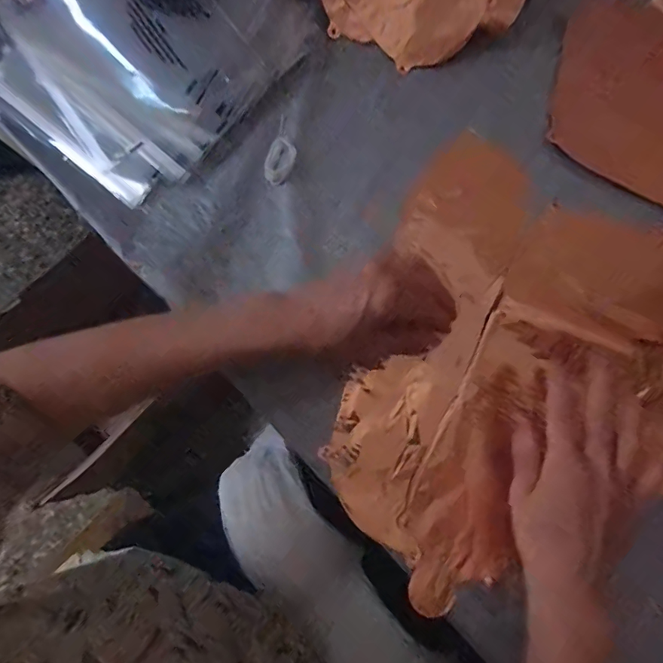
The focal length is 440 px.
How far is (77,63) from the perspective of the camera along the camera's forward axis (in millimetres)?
476

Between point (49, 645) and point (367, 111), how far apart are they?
50.6cm

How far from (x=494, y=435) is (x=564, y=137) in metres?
0.355

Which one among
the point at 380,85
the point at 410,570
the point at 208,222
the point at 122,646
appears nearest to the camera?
the point at 122,646

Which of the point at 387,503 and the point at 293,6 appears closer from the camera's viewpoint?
the point at 387,503

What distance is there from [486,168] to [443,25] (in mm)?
157

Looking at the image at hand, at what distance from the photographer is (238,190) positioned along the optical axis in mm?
447

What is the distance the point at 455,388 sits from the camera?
1.344 feet

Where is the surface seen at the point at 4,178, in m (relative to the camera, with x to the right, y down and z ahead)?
(-0.874, -0.409, 1.182)

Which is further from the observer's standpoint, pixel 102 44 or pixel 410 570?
pixel 102 44

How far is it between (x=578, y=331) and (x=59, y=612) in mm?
429

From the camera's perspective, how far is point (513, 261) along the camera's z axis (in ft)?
1.437

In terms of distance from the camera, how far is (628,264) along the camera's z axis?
0.441 metres

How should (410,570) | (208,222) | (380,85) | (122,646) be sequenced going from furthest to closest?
(380,85) > (208,222) > (410,570) > (122,646)

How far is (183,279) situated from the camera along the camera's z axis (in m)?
0.415

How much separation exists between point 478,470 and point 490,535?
2.13 inches

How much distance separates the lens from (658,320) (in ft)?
1.392

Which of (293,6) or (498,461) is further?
(293,6)

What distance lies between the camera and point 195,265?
1.379 feet

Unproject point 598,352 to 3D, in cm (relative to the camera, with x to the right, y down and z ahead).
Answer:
(23.0, 1.8, 38.1)

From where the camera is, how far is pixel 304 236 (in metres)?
0.444

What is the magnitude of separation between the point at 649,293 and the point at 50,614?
53.1cm

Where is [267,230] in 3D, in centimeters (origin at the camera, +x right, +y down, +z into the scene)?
(-6.4, -10.1, 44.3)
